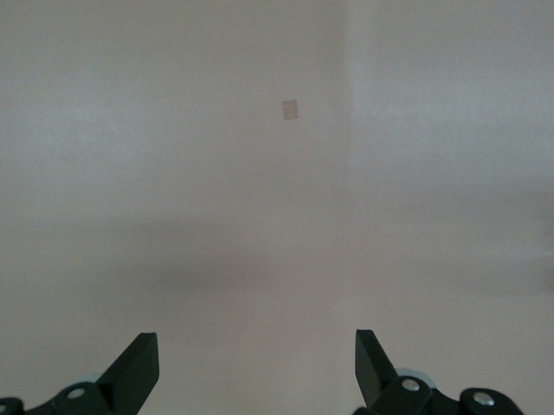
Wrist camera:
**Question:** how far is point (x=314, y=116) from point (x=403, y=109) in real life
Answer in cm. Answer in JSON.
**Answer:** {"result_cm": 14.1}

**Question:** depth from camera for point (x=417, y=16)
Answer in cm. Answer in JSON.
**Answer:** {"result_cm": 50.8}

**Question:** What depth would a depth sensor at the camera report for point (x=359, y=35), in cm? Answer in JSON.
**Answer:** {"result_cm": 51.6}

